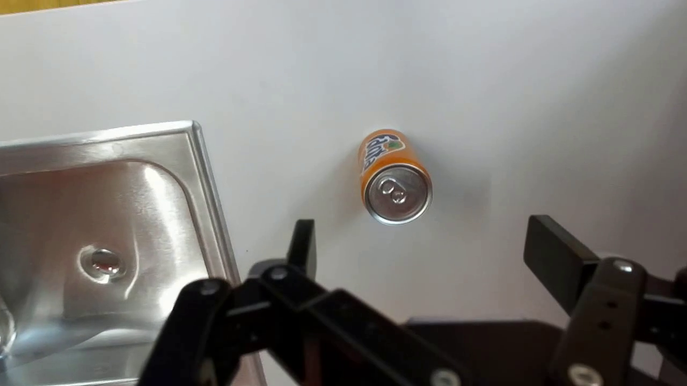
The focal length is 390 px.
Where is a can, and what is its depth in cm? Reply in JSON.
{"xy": [394, 176], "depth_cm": 30.3}
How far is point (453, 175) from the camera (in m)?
0.412
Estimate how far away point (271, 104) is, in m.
0.383
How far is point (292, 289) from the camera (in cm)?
10.5
